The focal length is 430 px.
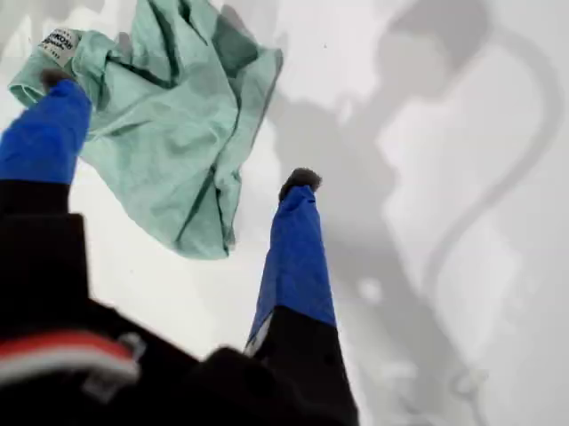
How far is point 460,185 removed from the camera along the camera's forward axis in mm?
238

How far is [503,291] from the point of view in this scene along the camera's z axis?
0.239 meters

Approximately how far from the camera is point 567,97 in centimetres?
20.9

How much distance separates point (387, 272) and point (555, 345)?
9.3 centimetres

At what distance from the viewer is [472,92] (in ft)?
0.743

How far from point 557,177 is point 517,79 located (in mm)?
52

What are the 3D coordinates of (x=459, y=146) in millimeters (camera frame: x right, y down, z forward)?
(95, -36, 234)

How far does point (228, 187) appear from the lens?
324 mm

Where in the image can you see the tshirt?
[179, 116]

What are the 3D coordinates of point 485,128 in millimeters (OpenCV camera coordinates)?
(105, -44, 227)

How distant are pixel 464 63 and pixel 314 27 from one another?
0.291ft

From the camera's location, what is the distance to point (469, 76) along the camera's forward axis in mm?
226

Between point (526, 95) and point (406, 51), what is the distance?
0.064m

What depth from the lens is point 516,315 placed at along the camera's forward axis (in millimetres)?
238

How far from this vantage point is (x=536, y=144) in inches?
8.61
